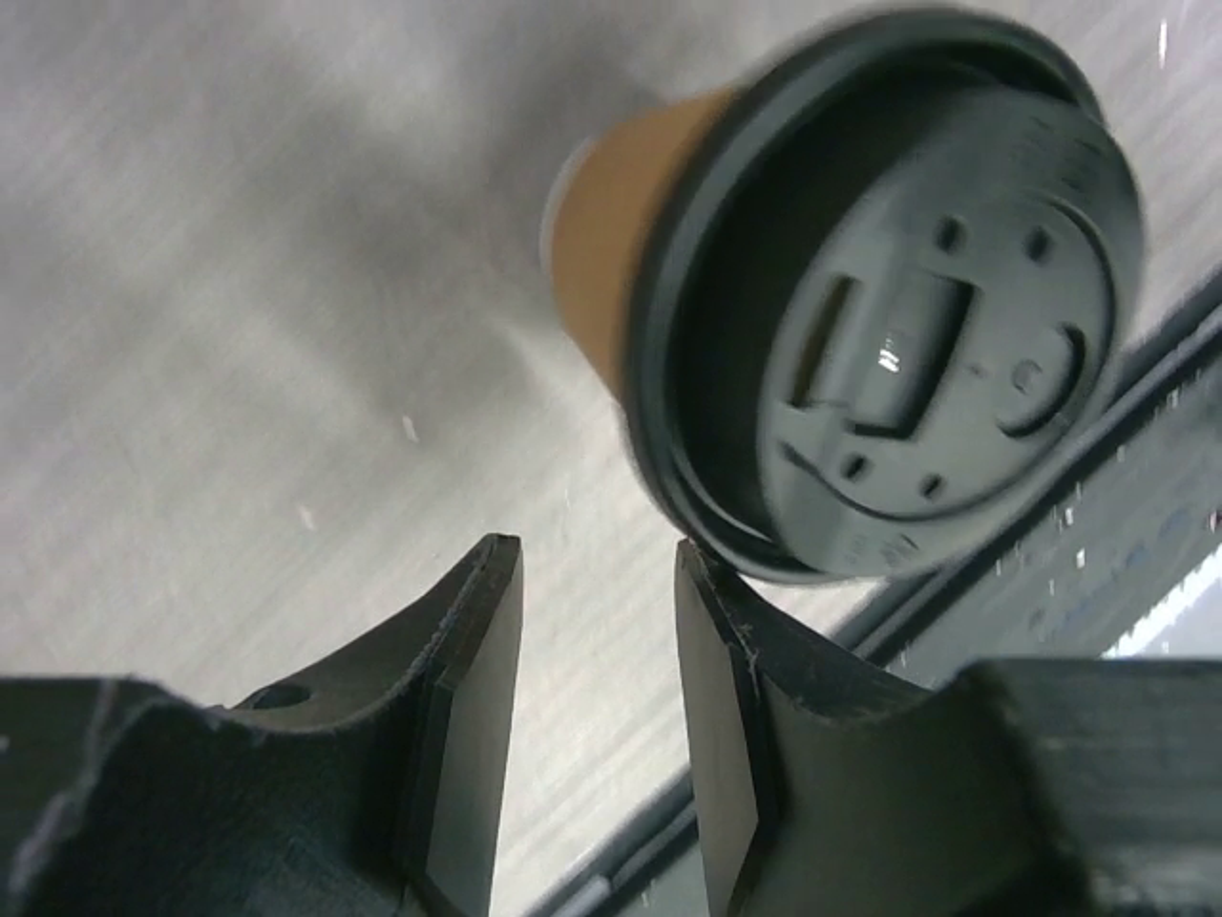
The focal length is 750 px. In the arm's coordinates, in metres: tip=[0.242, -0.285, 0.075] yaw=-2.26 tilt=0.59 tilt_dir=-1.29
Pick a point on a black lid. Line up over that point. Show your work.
Black lid: pixel (884, 295)
Going straight down, the gripper lands at: (517, 446)
Gap right in the image ≈ 0.023 m
Gap up in the image ≈ 0.058 m
Image right, in the arm's axes = (cos(yaw), sin(yaw)) = (cos(-2.26), sin(-2.26)) = (-0.636, -0.772)
Image up, in the arm's axes = (-sin(yaw), cos(yaw)) = (0.772, -0.636)
Move = gap right · image right + gap up · image up = 0.023 · (-0.636, -0.772) + 0.058 · (0.772, -0.636) = (0.030, -0.055) m
Goal = tip + move = (0.242, -0.285) + (0.030, -0.055) = (0.272, -0.340) m
Distance to move = √(0.030² + (-0.055)²) = 0.063 m
Lined up to begin with (within 0.02 m)? 0.063 ≥ 0.02, so no
